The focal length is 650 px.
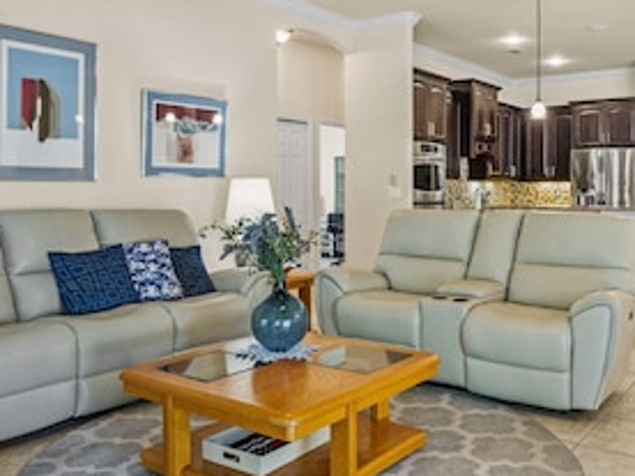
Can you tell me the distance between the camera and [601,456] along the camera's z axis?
9.19 feet

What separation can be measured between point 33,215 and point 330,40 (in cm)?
339

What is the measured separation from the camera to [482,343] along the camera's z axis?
11.3ft

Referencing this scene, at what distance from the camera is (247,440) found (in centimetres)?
273

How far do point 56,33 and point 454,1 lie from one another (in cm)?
332

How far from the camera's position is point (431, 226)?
4.53 m

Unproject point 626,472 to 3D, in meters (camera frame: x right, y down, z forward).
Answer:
(1.30, 0.97, 2.64)

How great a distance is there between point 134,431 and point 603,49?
6.77 meters

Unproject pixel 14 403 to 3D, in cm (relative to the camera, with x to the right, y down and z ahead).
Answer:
(-131, 71, 313)

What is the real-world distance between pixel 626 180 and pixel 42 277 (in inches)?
280

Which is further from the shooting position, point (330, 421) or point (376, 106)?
point (376, 106)

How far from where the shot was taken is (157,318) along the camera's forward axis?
370 centimetres

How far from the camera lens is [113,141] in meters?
4.68

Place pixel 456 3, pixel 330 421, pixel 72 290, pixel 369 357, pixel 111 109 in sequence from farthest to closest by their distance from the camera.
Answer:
1. pixel 456 3
2. pixel 111 109
3. pixel 72 290
4. pixel 369 357
5. pixel 330 421

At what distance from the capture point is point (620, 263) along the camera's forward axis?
363 centimetres

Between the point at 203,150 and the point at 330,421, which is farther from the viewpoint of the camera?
the point at 203,150

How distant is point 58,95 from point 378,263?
7.85 feet

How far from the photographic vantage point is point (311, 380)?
8.43 feet

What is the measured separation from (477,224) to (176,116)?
2.41 m

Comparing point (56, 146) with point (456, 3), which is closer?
point (56, 146)

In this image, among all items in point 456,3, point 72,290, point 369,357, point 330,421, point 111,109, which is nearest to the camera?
point 330,421

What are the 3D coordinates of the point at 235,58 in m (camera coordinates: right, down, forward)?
(-0.65, -1.51, 5.42)

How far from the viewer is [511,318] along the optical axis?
340cm
